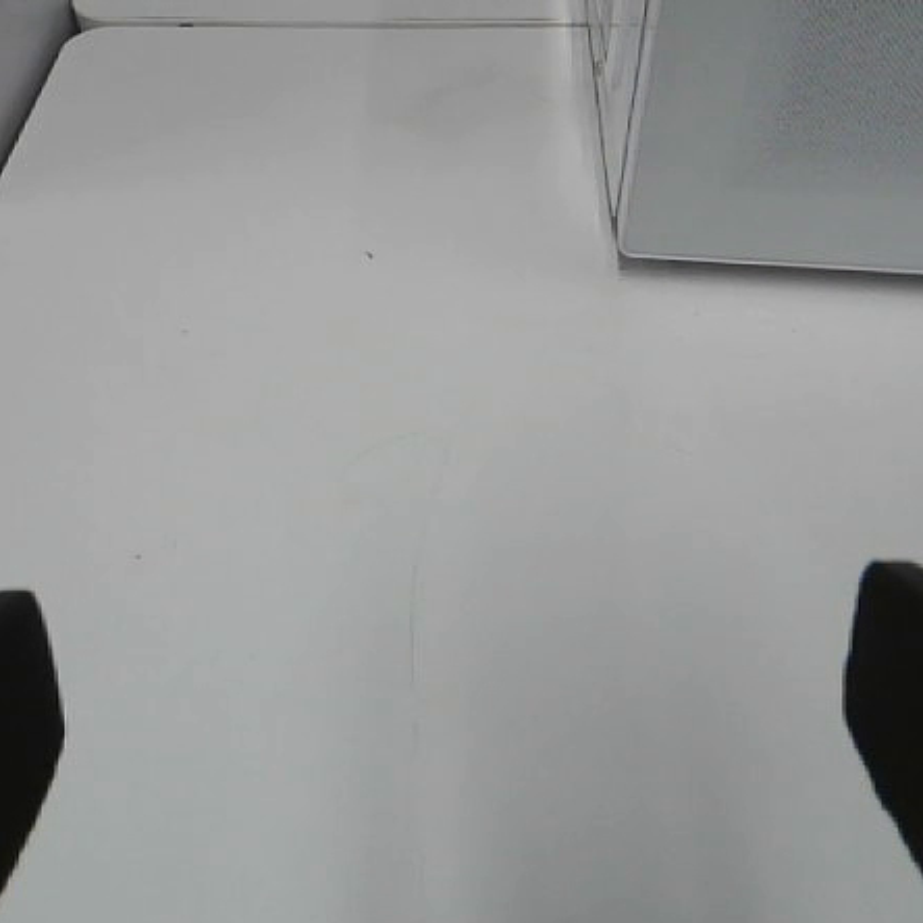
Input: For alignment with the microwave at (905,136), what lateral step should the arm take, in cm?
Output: 20.7 to the right
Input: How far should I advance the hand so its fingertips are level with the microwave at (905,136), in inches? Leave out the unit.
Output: 14.9
